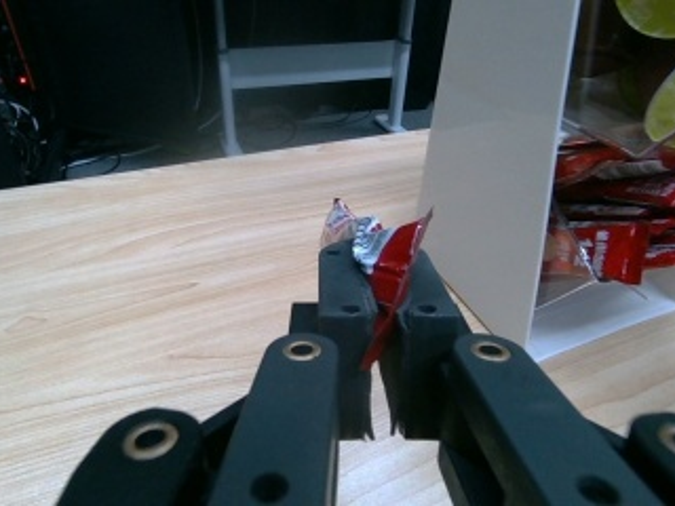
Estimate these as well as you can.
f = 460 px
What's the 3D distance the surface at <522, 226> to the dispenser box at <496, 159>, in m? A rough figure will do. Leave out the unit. 0.04
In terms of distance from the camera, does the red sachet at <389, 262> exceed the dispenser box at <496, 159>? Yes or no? no
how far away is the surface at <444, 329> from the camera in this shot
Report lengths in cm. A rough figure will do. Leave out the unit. 8
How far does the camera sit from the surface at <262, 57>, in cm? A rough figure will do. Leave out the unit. 172
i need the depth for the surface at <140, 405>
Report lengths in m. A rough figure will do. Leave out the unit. 0.23
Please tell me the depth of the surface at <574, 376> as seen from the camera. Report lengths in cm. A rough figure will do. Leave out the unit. 26
